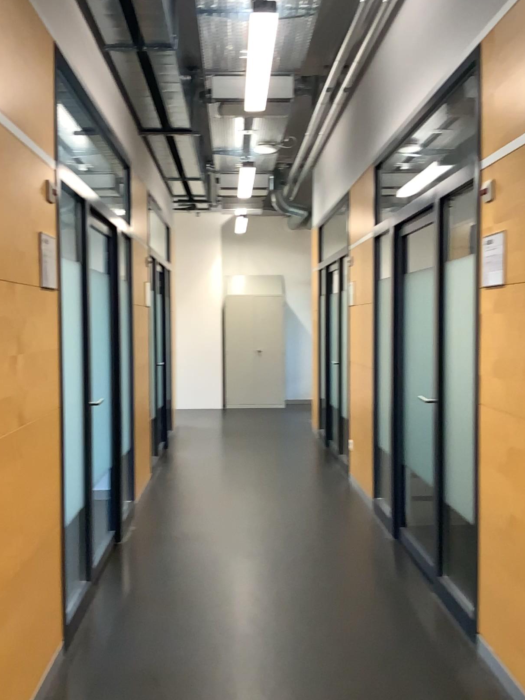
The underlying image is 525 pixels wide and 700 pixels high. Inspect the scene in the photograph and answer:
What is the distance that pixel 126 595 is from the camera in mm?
3611

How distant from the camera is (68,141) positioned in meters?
3.26

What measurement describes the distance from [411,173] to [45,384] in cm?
244

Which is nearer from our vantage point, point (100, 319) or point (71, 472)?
point (71, 472)

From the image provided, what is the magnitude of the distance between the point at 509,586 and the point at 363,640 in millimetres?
792

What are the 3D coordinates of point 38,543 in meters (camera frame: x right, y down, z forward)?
(-0.85, 0.74, 2.62)

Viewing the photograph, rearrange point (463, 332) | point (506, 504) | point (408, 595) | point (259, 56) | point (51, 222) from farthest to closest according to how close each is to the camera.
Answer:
point (259, 56) > point (408, 595) > point (463, 332) > point (51, 222) > point (506, 504)

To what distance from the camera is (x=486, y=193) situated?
282 centimetres

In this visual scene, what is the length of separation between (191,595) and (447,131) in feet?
8.73

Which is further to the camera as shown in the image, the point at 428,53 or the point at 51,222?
the point at 428,53

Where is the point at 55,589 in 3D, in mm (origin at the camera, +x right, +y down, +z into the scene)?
(-848, 977, 2814)

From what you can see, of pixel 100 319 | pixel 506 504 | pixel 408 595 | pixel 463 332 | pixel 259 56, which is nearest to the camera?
pixel 506 504

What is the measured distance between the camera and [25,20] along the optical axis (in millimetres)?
2472

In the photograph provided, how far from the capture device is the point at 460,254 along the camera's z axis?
3219mm

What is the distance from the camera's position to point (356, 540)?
4497 mm

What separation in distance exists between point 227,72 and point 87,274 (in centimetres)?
208

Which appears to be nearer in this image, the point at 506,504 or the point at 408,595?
the point at 506,504

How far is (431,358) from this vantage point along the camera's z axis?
367 centimetres

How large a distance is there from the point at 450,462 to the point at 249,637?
4.16 ft

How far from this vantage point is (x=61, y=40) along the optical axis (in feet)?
10.1

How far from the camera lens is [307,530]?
4.66m

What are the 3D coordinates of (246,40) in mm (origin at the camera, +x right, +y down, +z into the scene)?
(-101, -1948, 4344)

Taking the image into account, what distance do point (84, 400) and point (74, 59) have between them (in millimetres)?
1698
